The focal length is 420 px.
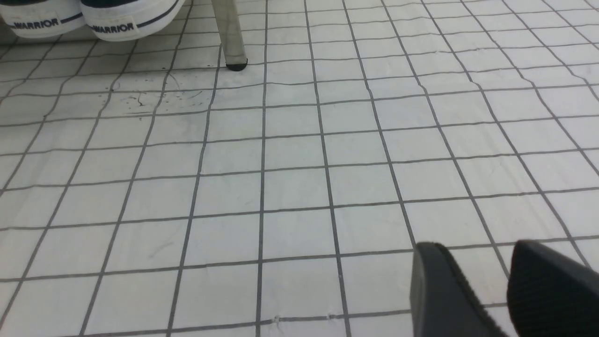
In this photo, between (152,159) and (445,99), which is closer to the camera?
(152,159)

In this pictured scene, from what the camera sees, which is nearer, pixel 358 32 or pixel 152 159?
pixel 152 159

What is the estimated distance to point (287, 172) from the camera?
0.315m

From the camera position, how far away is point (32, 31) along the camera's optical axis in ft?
1.110

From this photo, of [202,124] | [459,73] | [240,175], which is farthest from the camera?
[459,73]

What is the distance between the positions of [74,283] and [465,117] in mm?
309

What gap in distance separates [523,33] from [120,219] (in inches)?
16.89

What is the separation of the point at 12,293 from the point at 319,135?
23.1cm

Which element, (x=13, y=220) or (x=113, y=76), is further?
(x=113, y=76)

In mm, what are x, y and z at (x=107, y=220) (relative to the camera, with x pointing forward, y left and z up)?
(288, 136, -30)

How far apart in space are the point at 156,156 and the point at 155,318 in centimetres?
13.9

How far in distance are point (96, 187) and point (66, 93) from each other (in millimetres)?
147

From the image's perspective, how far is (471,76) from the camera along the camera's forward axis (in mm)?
396

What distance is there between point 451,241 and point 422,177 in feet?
0.189

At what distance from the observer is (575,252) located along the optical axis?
257 mm

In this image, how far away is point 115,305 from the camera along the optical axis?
24.3cm

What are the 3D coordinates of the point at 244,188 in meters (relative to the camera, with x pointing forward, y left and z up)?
(0.305, 0.046, -0.009)

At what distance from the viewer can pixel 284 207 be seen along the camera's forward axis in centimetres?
29.1

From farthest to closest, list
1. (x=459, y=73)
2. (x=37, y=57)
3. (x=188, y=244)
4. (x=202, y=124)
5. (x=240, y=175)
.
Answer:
(x=37, y=57), (x=459, y=73), (x=202, y=124), (x=240, y=175), (x=188, y=244)

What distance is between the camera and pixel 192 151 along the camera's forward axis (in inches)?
13.24

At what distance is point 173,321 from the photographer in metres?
0.235

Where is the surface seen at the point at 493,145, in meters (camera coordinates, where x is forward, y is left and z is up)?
(0.329, -0.142, 0.024)

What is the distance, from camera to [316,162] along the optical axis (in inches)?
12.67
